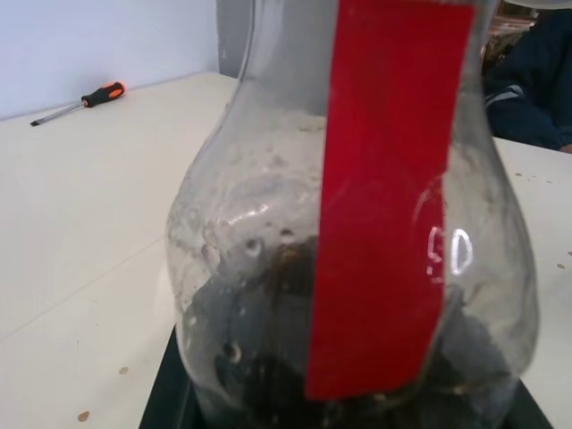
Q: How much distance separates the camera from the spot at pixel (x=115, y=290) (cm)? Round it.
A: 27 cm
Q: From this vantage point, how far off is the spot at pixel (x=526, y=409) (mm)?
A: 63 mm
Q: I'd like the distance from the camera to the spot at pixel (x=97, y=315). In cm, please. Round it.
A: 25 cm
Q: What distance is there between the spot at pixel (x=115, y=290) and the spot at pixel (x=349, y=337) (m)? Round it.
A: 0.25 m
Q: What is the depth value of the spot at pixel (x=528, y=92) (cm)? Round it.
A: 87 cm
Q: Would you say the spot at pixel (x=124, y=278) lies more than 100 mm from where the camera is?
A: yes
